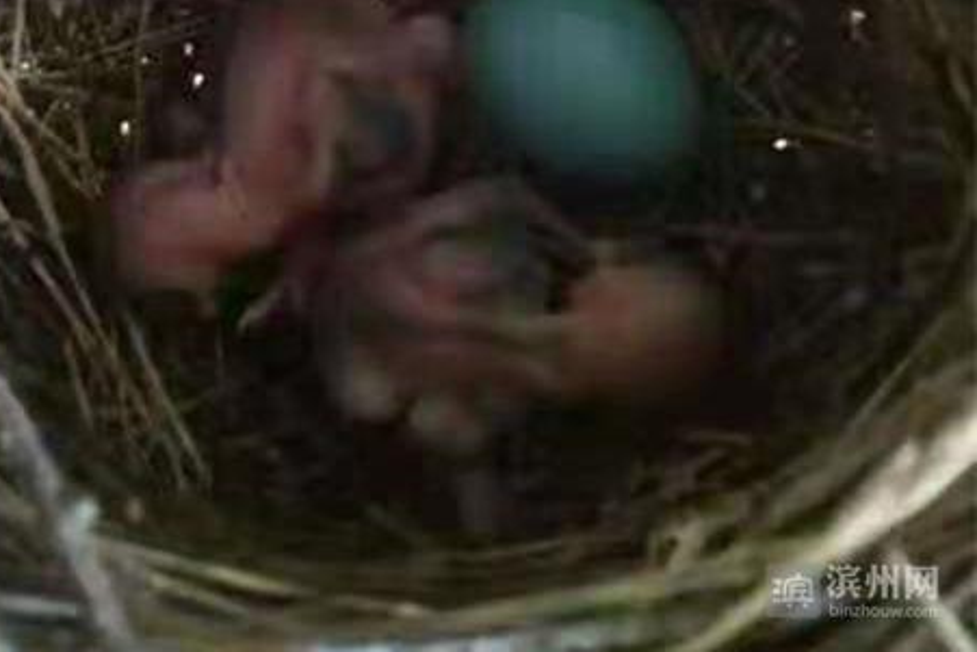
**What gripper opening do I need for the baby bird near (x=497, y=321)?**
0.7 inches

**What depth does the camera see the pale blue egg near (x=583, y=72) at?
A. 20.6 inches
B. 10.5 inches**
B

